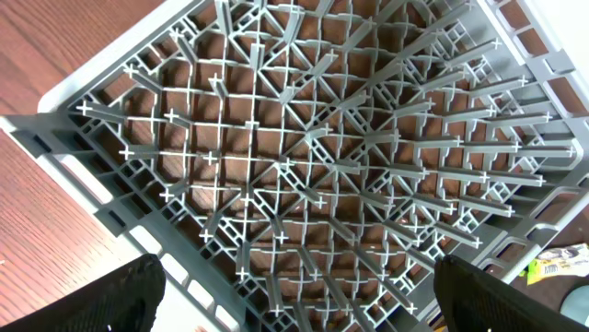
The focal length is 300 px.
Measure the sideways offset of the grey dish rack seen at (282, 88) from the jaws. Tell me briefly.

About 18mm left, I think.

How far does the hand need to go straight ahead to be even with the grey dish rack seen at (282, 88)? Tell me briefly.

Roughly 315mm ahead of the tips.

